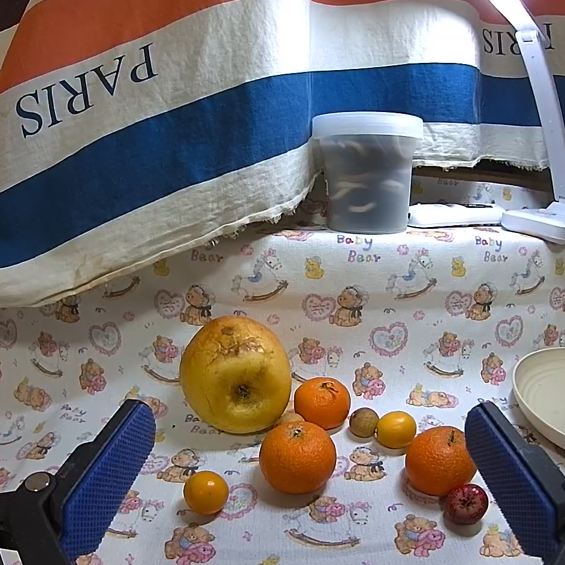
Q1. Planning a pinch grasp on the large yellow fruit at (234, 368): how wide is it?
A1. about 8.2 cm

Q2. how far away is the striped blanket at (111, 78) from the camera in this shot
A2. about 22.1 cm

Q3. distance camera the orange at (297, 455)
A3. about 20.7 cm

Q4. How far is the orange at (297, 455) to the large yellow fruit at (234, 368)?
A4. about 7.4 cm

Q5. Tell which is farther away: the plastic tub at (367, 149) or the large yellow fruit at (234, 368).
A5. the plastic tub

